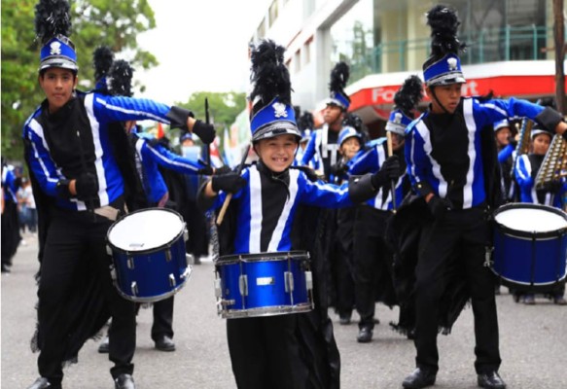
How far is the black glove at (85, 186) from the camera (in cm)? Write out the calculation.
Edge pixels: (87, 172), (87, 200)
Real size ≈ 16.9 cm
Size in pixels = 200 - 172 = 28 px
Focal length ≈ 1060 px
Depth = focal length × real size / size in pixels = 1060 × 16.9 / 28 = 639.8 cm
